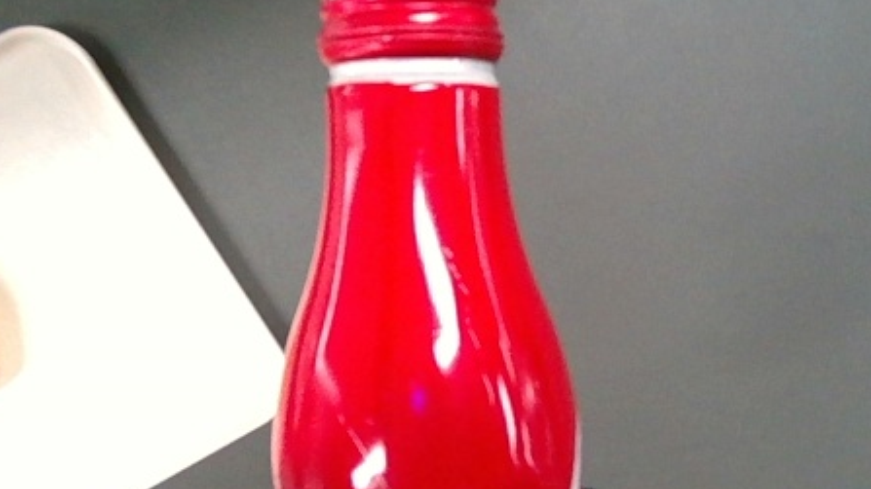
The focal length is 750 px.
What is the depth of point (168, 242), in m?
0.449
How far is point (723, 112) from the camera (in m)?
0.455
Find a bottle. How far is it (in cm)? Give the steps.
Location: (425, 431)
Edges: (291, 333), (554, 333)
Apparent size = 554 - 291 = 263 px
Physical size: about 3.9 cm
Distance from the camera = focal length * physical size / apparent size = 750 * 3.9 / 263 = 11.1 cm
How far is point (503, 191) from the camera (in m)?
0.111
